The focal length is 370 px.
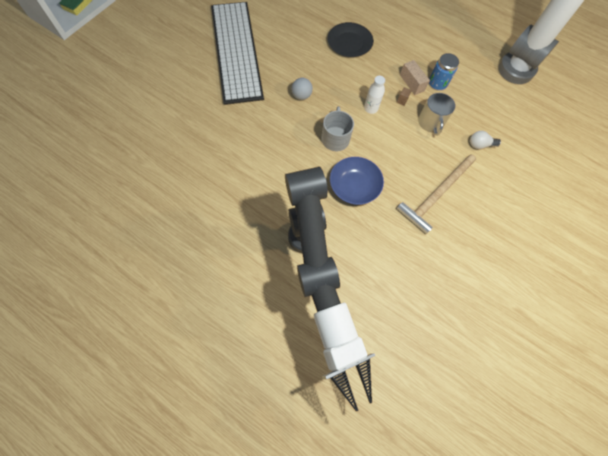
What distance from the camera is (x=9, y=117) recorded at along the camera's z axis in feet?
3.748

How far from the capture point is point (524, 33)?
1.156m

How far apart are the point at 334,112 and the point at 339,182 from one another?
0.683ft

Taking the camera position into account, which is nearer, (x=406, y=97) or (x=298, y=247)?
(x=298, y=247)

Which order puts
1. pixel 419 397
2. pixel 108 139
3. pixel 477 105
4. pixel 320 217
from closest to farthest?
pixel 320 217, pixel 419 397, pixel 108 139, pixel 477 105

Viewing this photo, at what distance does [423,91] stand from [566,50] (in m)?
0.577

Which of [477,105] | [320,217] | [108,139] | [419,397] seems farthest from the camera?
[477,105]

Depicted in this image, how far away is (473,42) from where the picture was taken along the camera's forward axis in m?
1.326

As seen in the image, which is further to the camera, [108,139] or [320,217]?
[108,139]

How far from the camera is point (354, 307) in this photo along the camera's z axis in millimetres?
973

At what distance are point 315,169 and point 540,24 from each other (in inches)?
33.83

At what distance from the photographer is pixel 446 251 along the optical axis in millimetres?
1038

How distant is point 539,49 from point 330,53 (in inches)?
25.64

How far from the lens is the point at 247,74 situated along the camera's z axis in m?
1.214

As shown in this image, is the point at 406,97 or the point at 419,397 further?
the point at 406,97

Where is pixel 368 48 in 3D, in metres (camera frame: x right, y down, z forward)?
(0.221, -0.618, 1.280)

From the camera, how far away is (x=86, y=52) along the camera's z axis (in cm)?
124.5

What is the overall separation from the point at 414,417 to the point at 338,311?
0.366 m

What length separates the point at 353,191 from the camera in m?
1.090

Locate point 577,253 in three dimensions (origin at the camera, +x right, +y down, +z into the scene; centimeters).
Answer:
(77.2, 7.2, 105.1)

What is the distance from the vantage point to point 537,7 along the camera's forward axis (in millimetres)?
1400

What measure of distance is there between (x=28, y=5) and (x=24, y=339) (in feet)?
3.460

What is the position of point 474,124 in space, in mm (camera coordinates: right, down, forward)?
(549, -334, 1198)
